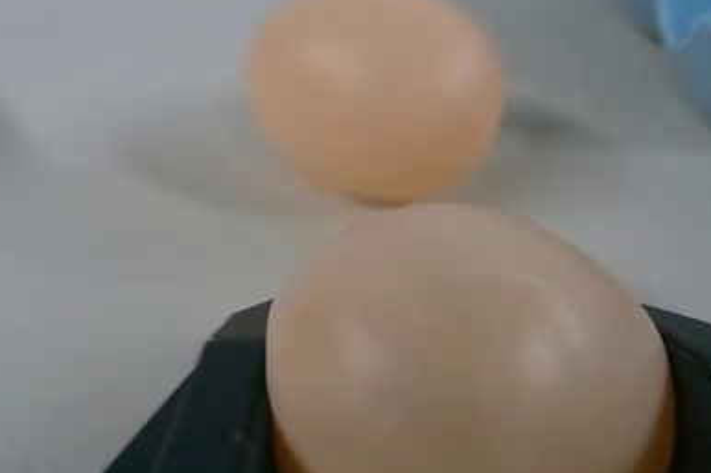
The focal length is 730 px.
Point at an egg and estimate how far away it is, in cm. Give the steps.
Position in the image: (472, 402)
Endpoints: (269, 394), (671, 394)
Size in pixels = 671 − 269 = 402 px
Physical size ≈ 4.3 cm
Depth = focal length × physical size / size in pixels = 730 × 4.3 / 402 = 7.8 cm
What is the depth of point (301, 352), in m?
0.075
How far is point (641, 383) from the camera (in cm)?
7.6
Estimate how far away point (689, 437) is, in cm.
7.5
